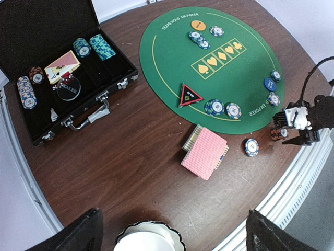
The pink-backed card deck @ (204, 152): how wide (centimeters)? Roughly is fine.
9 centimetres

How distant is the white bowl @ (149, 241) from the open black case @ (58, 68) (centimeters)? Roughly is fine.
44 centimetres

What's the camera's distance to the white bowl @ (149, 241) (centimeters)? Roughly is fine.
26 centimetres

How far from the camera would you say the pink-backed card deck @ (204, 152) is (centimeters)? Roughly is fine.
36 centimetres

